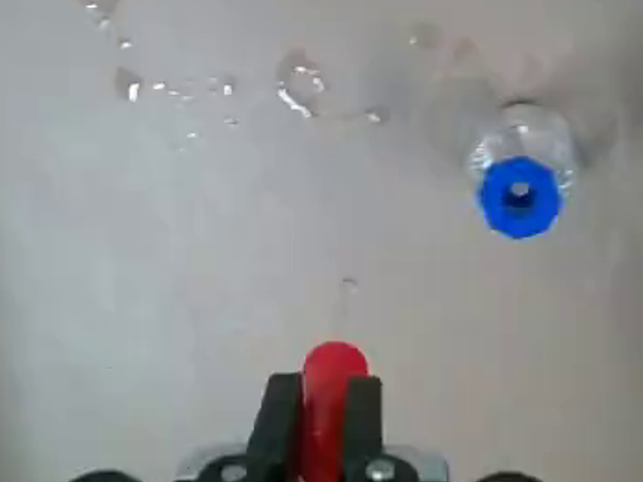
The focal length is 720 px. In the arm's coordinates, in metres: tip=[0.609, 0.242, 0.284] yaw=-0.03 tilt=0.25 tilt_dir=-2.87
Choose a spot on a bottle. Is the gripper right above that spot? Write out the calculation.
Bottle: pixel (519, 184)
Going straight down, the gripper lands at: (465, 165)
Offset right in the image ~ 0.034 m
Offset up in the image ~ 0.008 m (as if seen from straight overhead; perspective puts the point's pixel below the landing spot)
Image right, in the arm's axes = (cos(yaw), sin(yaw)) = (cos(-0.03), sin(-0.03)) = (1.000, -0.030)
Image up, in the arm's axes = (-sin(yaw), cos(yaw)) = (0.030, 1.000)
Move = offset right * image right + offset up * image up = 0.034 * (1.000, -0.030) + 0.008 * (0.030, 1.000) = (0.034, 0.007) m
New position = tip + move = (0.609, 0.242) + (0.034, 0.007) = (0.643, 0.249) m
Distance to move = sqrt(0.034**2 + 0.007**2) = 0.035 m
Lined up (within 0.02 m)? 0.035 >= 0.02, so no
